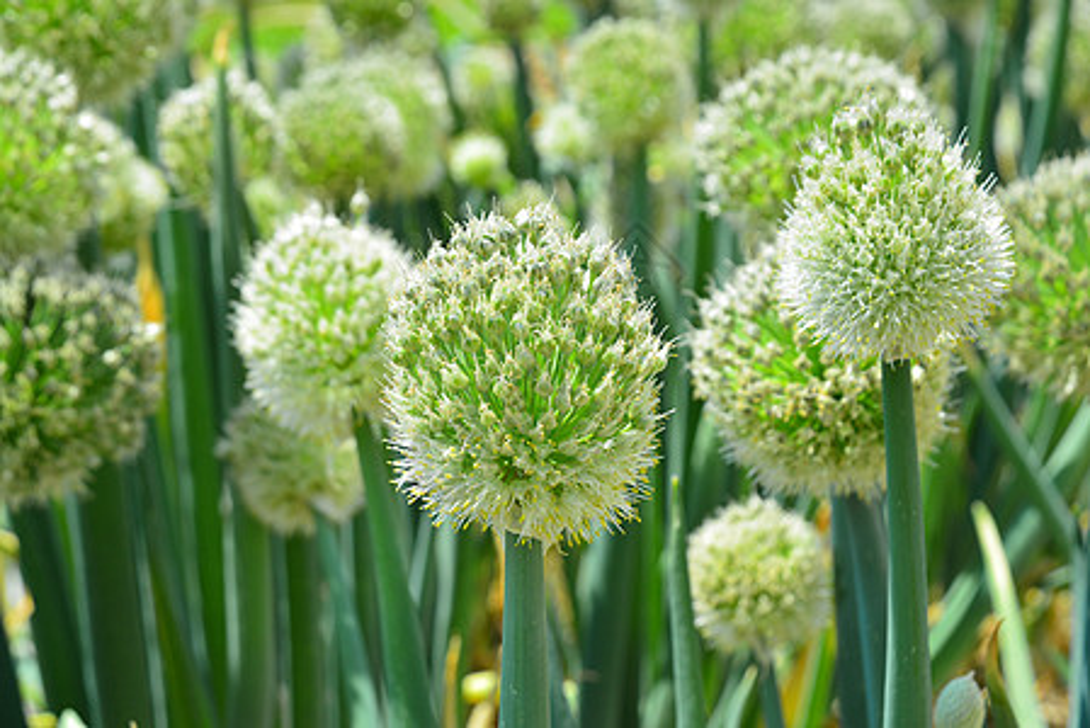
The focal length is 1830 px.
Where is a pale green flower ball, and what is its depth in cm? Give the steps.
Location: (525, 379)
Edge pixels: (506, 219), (545, 542)
Apparent size = √((545 - 506)² + (542 - 219)²) = 325 px
Physical size ≈ 6.3 cm
Depth = focal length × physical size / apparent size = 1830 × 6.3 / 325 = 35.5 cm
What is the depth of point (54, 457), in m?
0.47
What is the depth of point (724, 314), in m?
0.46
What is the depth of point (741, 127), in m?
0.52
